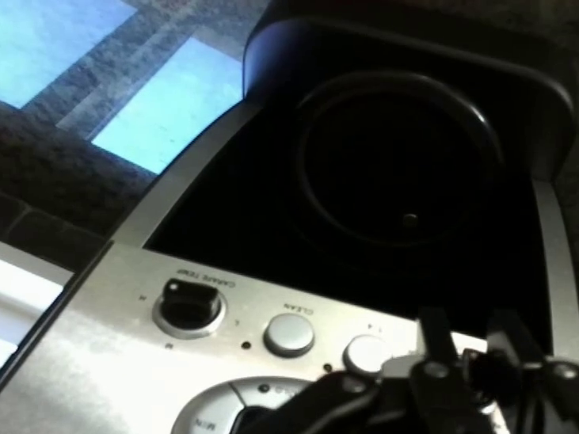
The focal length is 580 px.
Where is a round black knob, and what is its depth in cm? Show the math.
Pixel: (191, 306)
Edges: (156, 303), (222, 317)
Size in pixels = √((222 − 156)² + (317 − 303)²) = 67 px
Physical size ≈ 1.9 cm
Depth = focal length × physical size ÷ size in pixels = 580 × 1.9 ÷ 67 = 16.4 cm
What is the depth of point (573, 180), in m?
0.396
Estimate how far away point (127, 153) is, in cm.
46.7
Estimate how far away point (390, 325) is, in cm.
17.4
